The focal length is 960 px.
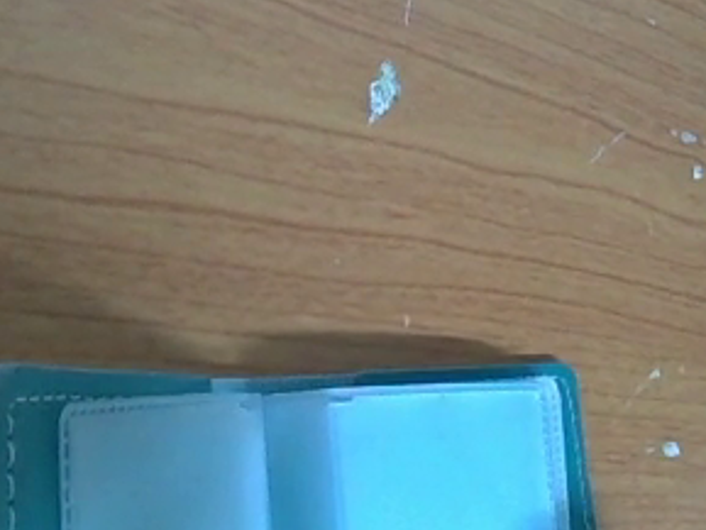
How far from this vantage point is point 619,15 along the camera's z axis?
9.35 inches

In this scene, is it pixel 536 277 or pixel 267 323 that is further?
pixel 536 277

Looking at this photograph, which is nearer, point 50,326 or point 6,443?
point 6,443

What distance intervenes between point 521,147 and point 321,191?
0.180ft

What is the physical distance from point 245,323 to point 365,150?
4.3cm

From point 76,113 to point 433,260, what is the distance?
0.073 meters

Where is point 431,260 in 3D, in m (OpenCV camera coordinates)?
(0.015, -0.001, 0.188)

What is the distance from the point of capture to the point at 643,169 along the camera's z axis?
0.769 feet

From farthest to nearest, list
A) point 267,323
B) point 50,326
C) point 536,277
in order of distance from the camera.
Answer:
point 536,277, point 267,323, point 50,326

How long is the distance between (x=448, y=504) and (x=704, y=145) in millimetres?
136

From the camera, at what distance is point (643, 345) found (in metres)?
0.223

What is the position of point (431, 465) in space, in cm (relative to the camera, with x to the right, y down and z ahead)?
(1.3, 3.4, 15.9)

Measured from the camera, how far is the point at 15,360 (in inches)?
5.36

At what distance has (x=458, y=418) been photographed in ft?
0.540

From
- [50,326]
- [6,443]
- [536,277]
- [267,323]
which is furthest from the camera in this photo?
[536,277]

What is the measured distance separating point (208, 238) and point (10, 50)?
41 millimetres

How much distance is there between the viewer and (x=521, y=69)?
214 millimetres

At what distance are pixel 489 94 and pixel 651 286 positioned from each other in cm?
6.3

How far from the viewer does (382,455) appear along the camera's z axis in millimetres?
153

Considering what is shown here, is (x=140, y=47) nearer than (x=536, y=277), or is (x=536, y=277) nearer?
(x=140, y=47)

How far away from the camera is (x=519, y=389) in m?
0.176

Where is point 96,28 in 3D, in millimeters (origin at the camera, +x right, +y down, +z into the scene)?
(-40, -37, 154)

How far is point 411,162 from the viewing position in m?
0.190
